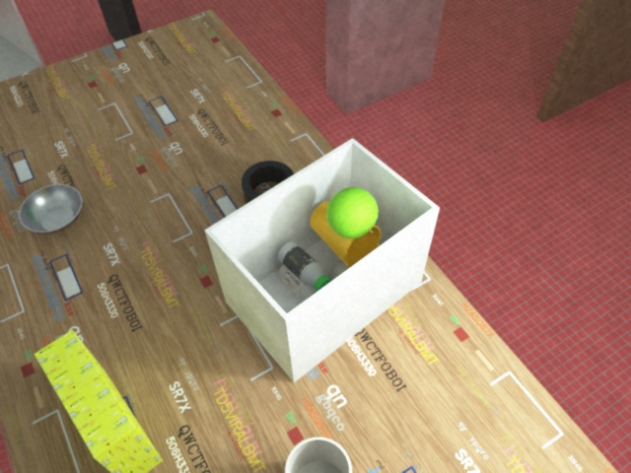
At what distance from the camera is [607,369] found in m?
1.820

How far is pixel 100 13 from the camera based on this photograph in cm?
302.6

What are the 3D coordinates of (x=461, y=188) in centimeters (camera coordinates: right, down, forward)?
(57.6, -18.8, 226.9)

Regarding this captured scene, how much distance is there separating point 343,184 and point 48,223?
0.603 metres

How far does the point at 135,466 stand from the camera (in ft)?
2.746

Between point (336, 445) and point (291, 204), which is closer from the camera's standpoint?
point (336, 445)

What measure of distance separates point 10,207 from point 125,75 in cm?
44.9

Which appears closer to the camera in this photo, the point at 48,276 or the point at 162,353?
the point at 162,353

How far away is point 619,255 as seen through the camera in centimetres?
207.0

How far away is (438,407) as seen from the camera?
92.8 centimetres

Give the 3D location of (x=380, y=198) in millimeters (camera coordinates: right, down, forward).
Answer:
(113, -66, 1004)

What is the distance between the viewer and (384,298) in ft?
3.234

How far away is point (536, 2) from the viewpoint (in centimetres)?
300.4

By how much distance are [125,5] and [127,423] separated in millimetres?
1954

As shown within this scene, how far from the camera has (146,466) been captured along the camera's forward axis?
0.862 meters

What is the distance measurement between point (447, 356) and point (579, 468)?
0.253 meters

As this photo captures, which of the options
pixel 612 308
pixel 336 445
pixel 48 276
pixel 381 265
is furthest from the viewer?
pixel 612 308
